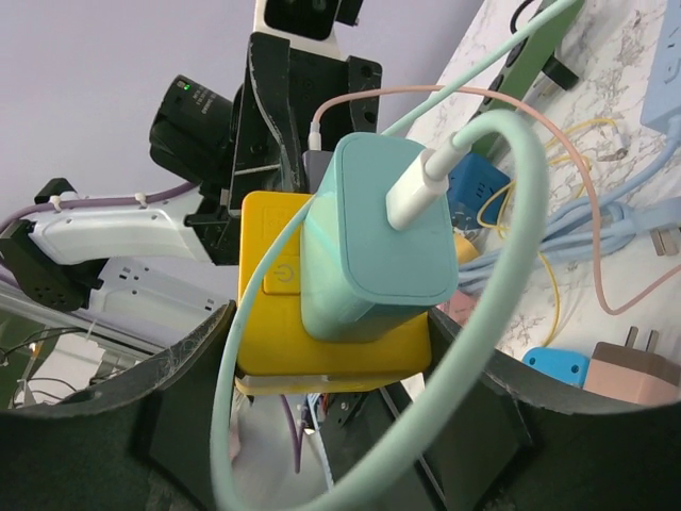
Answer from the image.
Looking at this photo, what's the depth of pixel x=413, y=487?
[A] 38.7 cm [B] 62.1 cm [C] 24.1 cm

[A] 38.7 cm

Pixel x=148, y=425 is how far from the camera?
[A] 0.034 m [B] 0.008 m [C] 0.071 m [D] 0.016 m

[C] 0.071 m

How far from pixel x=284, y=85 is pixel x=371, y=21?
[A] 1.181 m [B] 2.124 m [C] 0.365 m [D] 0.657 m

[D] 0.657 m

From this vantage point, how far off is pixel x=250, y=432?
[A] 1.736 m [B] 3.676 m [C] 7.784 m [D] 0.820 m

[D] 0.820 m

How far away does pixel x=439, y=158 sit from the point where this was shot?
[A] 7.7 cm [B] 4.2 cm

[A] 7.7 cm

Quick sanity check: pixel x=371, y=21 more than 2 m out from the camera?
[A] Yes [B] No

[B] No

